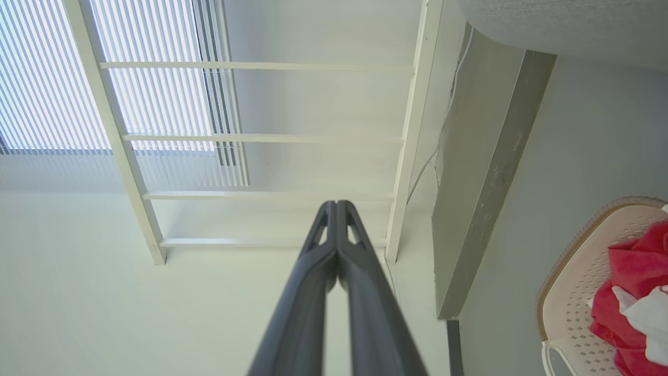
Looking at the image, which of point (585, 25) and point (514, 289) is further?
point (514, 289)

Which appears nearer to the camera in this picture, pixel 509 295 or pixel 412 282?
pixel 509 295

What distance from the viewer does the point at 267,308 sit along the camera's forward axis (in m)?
0.93

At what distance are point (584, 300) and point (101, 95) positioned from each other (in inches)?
43.58

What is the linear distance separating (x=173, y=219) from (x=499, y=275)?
3.485 ft

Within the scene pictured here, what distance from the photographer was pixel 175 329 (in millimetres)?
884

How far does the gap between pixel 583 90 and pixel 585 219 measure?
0.24 m

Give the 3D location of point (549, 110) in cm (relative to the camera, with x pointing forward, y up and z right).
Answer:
(58.3, 16.4, 45.7)

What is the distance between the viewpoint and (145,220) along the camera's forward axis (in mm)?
864

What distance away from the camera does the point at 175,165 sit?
0.93 m

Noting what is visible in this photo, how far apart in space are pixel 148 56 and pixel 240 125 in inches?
11.73

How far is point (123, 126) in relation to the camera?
74.7cm

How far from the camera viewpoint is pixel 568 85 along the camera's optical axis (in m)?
0.54

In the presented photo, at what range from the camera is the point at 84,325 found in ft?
2.84

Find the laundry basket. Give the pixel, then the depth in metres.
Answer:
(574, 278), 0.407 metres

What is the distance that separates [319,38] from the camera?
0.75m

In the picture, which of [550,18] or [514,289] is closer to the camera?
[550,18]

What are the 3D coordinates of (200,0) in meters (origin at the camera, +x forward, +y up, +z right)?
(0.683, 0.478, -0.341)
